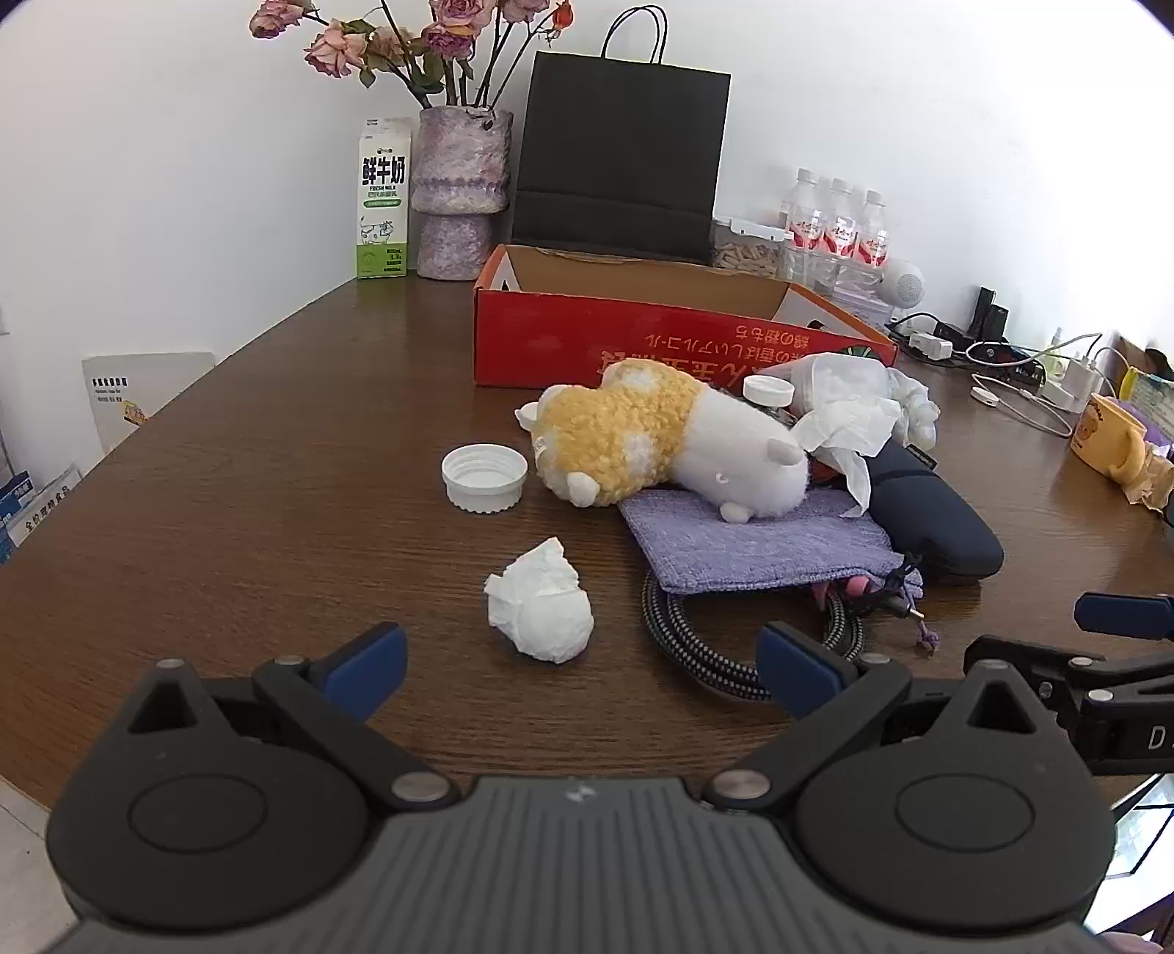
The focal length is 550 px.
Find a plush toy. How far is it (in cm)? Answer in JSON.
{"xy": [650, 425], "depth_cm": 25.5}
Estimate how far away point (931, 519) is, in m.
0.25
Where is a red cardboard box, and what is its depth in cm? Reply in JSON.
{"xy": [552, 316], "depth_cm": 35.5}
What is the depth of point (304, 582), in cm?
20.6
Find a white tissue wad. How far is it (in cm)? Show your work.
Location: (540, 607)
Edges: (512, 562), (571, 658)
Span in the image = sqrt((571 - 512)**2 + (658 - 562)**2) = 113 px
Actual span ~ 4.0 cm
Depth = focal length * actual span / span in the image = 550 * 4.0 / 113 = 19.5 cm
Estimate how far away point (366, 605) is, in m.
0.20
